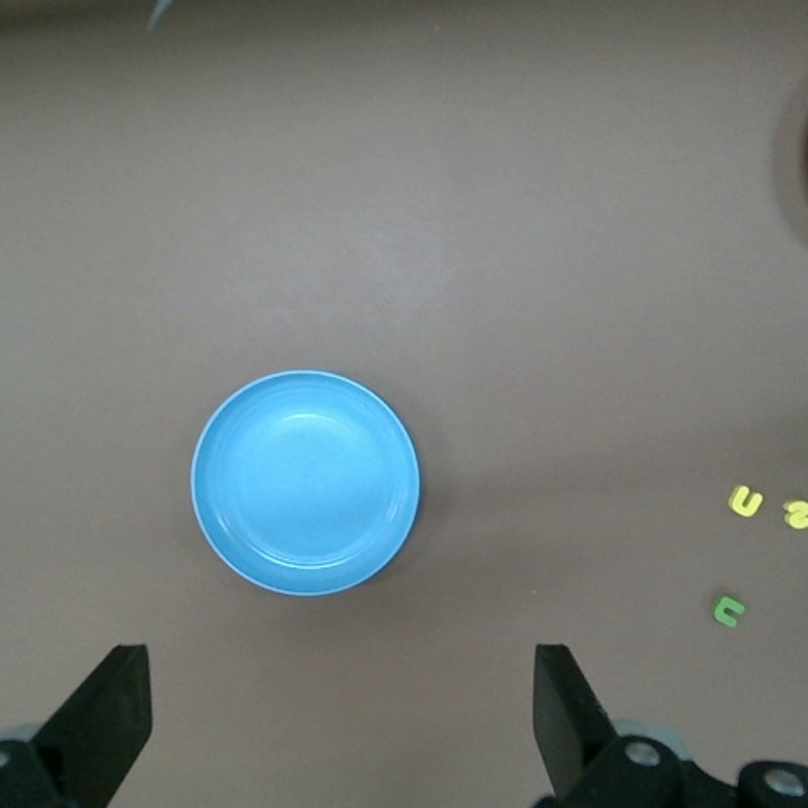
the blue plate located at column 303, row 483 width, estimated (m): 0.196
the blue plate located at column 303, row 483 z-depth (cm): 58.3
